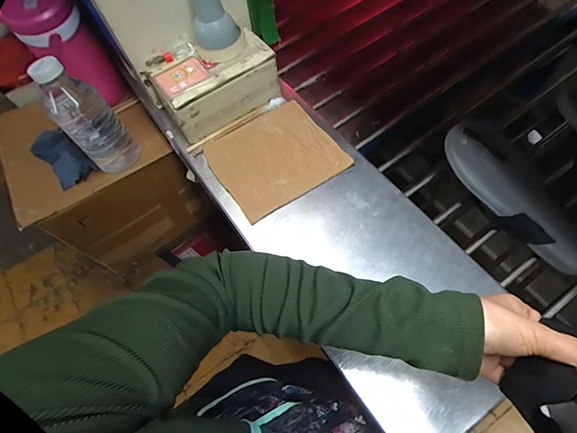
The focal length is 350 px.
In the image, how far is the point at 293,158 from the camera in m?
0.59

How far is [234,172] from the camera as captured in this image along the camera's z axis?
59.3cm

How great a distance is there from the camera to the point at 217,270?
33.2 cm

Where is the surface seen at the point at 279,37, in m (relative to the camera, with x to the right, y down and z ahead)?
(-0.020, -0.381, 0.756)

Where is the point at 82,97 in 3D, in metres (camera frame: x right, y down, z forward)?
(-0.362, -0.209, 0.623)

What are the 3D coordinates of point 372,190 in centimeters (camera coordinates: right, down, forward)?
(13.2, -4.1, 55.3)

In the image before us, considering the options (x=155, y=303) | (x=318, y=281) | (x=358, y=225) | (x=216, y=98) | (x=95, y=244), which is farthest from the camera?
(x=95, y=244)

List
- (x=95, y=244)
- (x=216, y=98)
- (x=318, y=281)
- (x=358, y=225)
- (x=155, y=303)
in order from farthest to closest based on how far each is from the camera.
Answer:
1. (x=95, y=244)
2. (x=216, y=98)
3. (x=358, y=225)
4. (x=318, y=281)
5. (x=155, y=303)

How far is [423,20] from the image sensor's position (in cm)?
86.1

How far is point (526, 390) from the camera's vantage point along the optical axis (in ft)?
0.83

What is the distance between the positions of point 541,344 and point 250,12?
671mm

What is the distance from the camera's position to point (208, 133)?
0.62 m

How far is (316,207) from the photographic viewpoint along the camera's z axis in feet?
1.80

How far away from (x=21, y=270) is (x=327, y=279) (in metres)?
1.59

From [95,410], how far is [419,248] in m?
0.43

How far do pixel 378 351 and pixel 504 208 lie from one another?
34.7 cm

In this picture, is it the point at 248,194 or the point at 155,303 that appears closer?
the point at 155,303

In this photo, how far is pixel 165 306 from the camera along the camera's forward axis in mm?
262

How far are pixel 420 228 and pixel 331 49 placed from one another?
0.51 m

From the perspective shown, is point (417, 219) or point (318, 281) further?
point (417, 219)

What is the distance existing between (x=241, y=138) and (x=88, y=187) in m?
0.33

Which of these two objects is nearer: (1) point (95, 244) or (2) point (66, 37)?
(2) point (66, 37)

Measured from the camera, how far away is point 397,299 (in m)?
0.27
